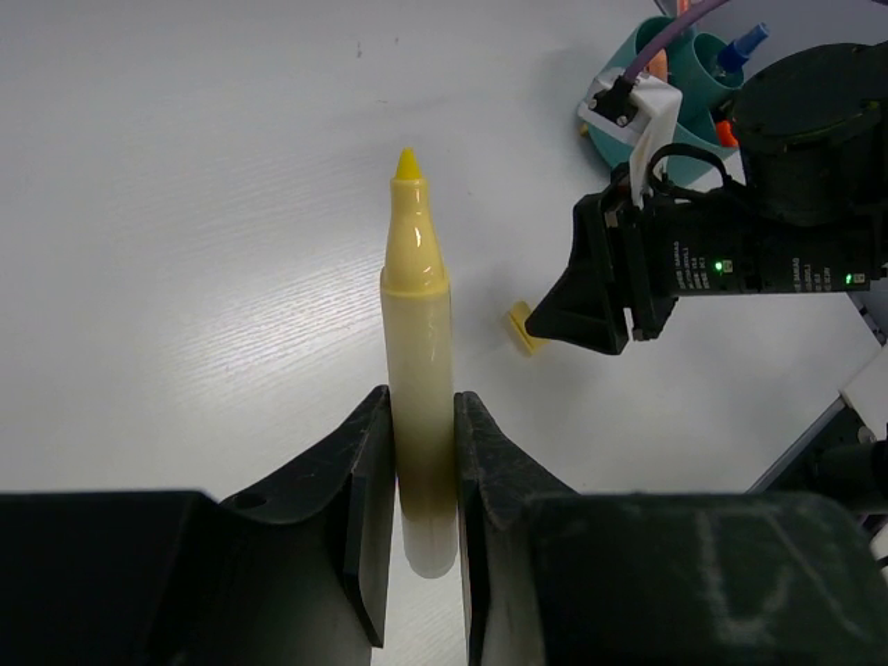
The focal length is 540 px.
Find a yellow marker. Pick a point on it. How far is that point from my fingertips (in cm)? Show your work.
Where the fingertips would meet: at (426, 400), depth ≈ 14.9 cm
Yellow marker: at (414, 283), depth ≈ 10.9 cm
Forward = object depth - fingertip depth = 10.9 - 14.9 = -4.0 cm
Right of the fingertips ≈ -0.1 cm
Down from the fingertips ≈ -2.8 cm
Distance = √(forward² + right² + down²) = √((-4.0)² + (-0.1)² + (-2.8)²) = 4.9 cm
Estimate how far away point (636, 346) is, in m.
0.484
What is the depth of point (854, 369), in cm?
60.6
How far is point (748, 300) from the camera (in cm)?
57.1
